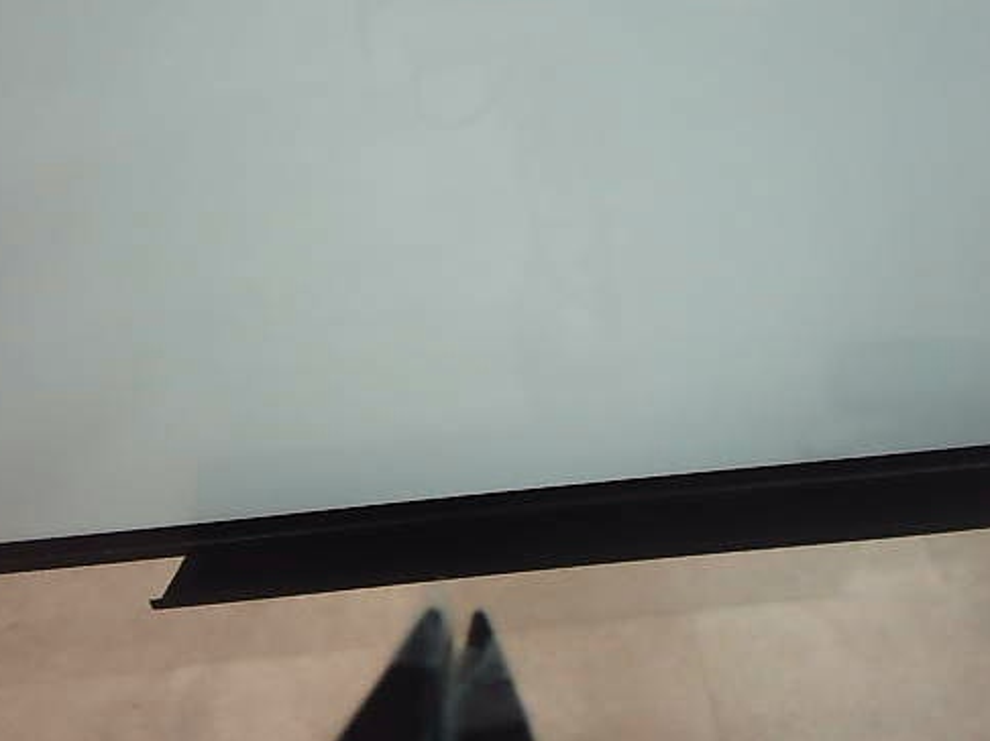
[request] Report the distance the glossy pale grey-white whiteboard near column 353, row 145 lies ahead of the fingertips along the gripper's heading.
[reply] 10.3 in
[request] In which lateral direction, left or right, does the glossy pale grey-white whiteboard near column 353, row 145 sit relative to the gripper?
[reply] left
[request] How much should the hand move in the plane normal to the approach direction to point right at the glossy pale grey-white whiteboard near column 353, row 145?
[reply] left by 2.5 in and down by 1.7 in
